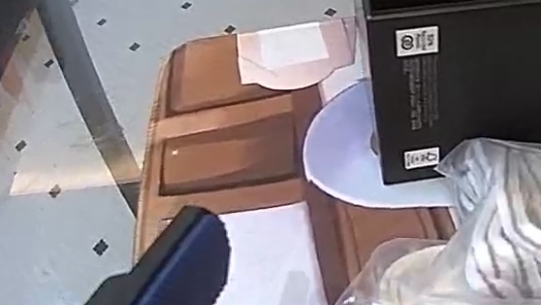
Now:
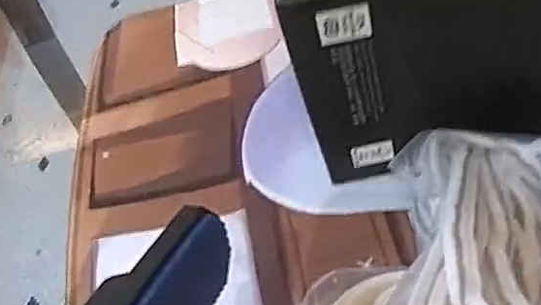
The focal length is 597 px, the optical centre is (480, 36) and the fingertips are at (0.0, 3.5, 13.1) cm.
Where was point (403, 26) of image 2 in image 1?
[461, 47]
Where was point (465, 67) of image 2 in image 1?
[505, 87]
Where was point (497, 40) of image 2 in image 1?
[532, 66]
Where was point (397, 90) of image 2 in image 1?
[449, 102]
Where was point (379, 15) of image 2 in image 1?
[444, 35]
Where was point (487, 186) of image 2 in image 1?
[525, 173]
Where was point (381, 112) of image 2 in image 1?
[435, 119]
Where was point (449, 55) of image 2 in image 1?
[493, 75]
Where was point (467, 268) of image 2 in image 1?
[516, 211]
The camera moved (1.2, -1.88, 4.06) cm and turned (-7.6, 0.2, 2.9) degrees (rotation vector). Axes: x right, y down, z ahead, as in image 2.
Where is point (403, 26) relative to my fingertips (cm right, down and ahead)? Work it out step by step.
Match in image 1: (461, 47)
Lens distortion: small
Corrected for the turn = (461, 47) rotated by (7.6, -0.2, -2.9) degrees = (457, -31)
Parallax in y = -31 - 26 = -57 px
Pixels from centre = -31 - 36 = -67 px
Depth = (focal length · move down - pixels from centre · move ahead) / parallax = (597 · (-1.88) - (-67) · 4.06) / (-57) = (-1122.36 - (-272.02)) / (-57) = -850.34 / (-57) = 14.9 cm
Right of the camera = (x - centre x) · depth / focal length = (403 - 480) · 14.9 / 597 = -1.9 cm
Down from the camera = (y - centre y) · depth / focal length = (26 - 36) · 14.9 / 597 = -0.2 cm
From the fingertips = (right, down, depth) - fingertips = (-1.9, -0.2, 14.9) - (0.0, 3.5, 13.1) = (-1.9, -3.7, 1.8) cm
Between the fingers? no
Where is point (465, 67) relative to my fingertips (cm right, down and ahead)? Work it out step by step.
Match in image 1: (505, 87)
Lens distortion: small
Corrected for the turn = (505, 87) rotated by (7.6, -0.2, -2.9) degrees = (503, 6)
Parallax in y = 6 - 67 = -61 px
Pixels from centre = 6 - 36 = -30 px
Depth = (focal length · move down - pixels from centre · move ahead) / parallax = (597 · (-1.88) - (-30) · 4.06) / (-61) = (-1122.36 - (-121.8)) / (-61) = -1000.56 / (-61) = 16.4 cm
Right of the camera = (x - centre x) · depth / focal length = (465 - 480) · 16.4 / 597 = -0.4 cm
Down from the camera = (y - centre y) · depth / focal length = (67 - 36) · 16.4 / 597 = 0.9 cm
From the fingertips = (right, down, depth) - fingertips = (-0.4, 0.9, 16.4) - (0.0, 3.5, 13.1) = (-0.4, -2.6, 3.3) cm
Between the fingers? no
